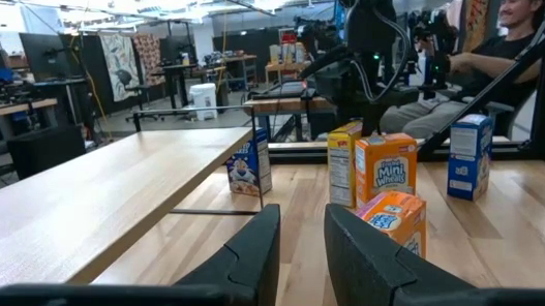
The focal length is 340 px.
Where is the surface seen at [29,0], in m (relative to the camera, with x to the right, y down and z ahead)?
(-2.808, -1.762, 3.904)

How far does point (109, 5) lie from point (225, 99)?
5.941 ft

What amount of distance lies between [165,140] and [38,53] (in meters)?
3.925

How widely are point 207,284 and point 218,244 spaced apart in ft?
1.437

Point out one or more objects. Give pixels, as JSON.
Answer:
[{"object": "person", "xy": [507, 44]}]

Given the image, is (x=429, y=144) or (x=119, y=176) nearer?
(x=119, y=176)

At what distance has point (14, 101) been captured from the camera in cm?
312.5

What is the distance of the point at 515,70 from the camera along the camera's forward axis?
633 millimetres

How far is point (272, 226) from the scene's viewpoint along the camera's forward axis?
0.086 meters

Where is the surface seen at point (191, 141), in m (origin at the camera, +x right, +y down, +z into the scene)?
(-0.110, -0.016, 0.462)

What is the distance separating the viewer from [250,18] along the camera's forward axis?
437.5 centimetres

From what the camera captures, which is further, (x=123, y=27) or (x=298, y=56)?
(x=123, y=27)

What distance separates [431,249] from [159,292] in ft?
1.469

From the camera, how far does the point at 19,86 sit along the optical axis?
3299 millimetres

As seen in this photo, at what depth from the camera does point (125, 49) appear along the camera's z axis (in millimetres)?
3413

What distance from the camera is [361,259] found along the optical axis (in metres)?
0.072

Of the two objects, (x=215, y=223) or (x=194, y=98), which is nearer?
(x=215, y=223)

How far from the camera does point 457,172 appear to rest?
0.530 metres
